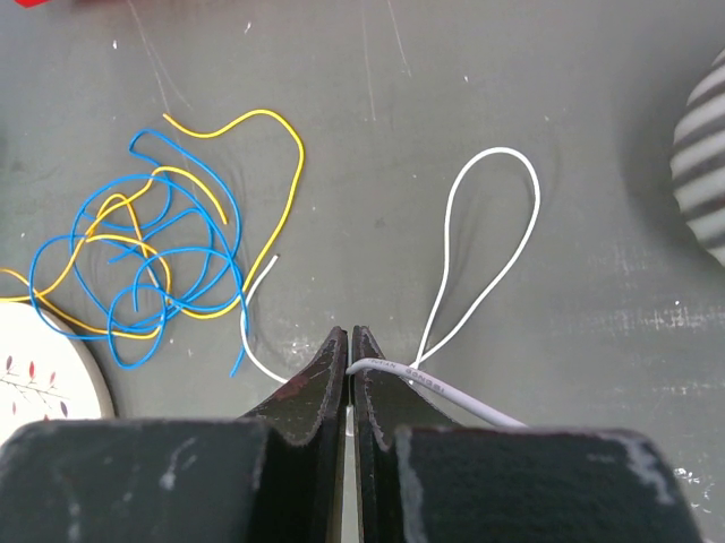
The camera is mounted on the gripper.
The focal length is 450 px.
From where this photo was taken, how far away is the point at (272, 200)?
254mm, roughly.
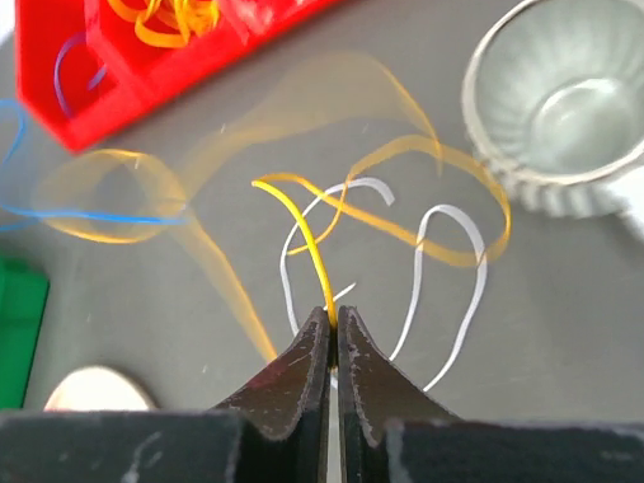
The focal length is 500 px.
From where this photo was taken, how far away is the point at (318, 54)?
374mm, roughly.
